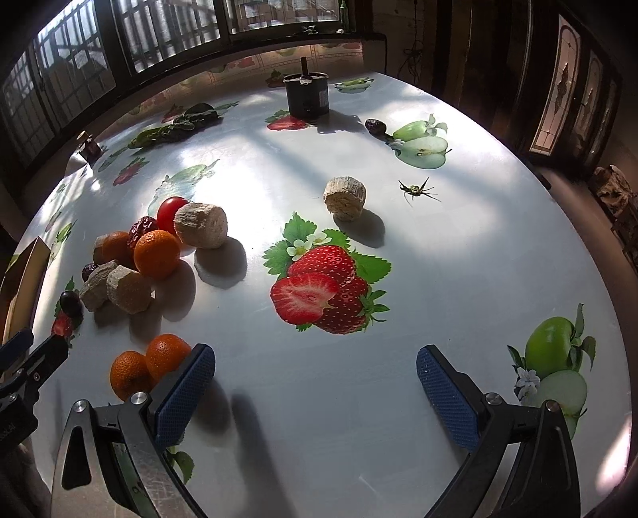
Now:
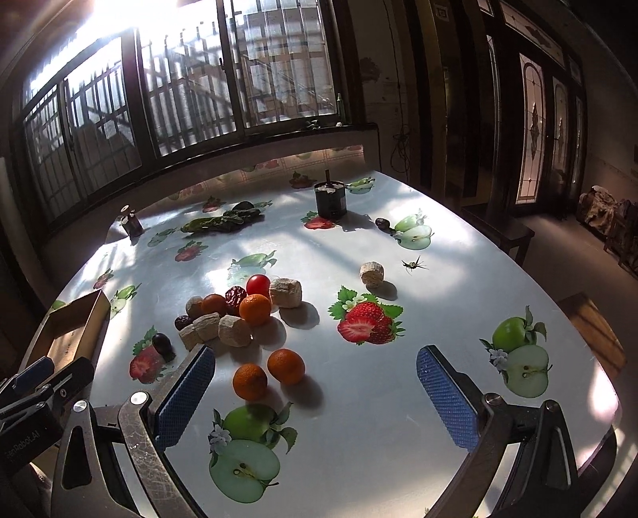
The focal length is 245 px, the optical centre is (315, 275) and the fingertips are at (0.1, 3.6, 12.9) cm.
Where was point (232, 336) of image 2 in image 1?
[119, 301]
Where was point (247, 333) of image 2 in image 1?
[145, 291]
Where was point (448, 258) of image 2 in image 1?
[473, 191]
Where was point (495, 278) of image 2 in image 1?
[543, 243]
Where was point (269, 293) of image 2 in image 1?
[174, 227]
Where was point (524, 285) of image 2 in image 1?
[581, 270]
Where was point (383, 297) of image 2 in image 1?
[360, 239]
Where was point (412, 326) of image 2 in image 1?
[402, 305]
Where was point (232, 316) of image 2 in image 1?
[123, 268]
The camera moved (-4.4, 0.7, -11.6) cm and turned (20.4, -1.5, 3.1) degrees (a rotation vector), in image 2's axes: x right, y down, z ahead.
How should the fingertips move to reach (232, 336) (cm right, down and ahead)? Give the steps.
Match in image 1: (119, 301)
Lens distortion: too large to triangulate
Depth by eye ~ 23.0 cm
Right of the camera ~ -8.3 cm
Down from the camera ~ 6.2 cm
Offset = (right, down, depth) - fingertips = (-8.3, 6.2, 23.0) - (0.1, 3.6, 12.9) = (-8.4, 2.6, 10.1) cm
Between the fingers? no
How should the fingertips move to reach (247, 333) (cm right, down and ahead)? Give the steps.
Match in image 1: (145, 291)
Lens distortion: too large to triangulate
Depth by eye ~ 24.5 cm
Right of the camera ~ -7.2 cm
Down from the camera ~ 6.1 cm
Offset = (right, down, depth) - fingertips = (-7.2, 6.1, 24.5) - (0.1, 3.6, 12.9) = (-7.3, 2.5, 11.6) cm
Between the fingers? no
